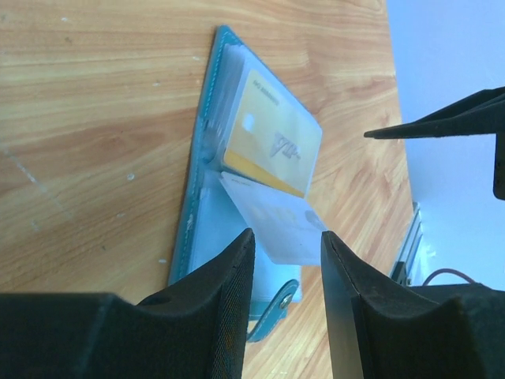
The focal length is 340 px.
Q1. In this image, is the white card seen at (282, 220) less than 20 mm from the tips of the fingers? Reply YES or NO.
A1. NO.

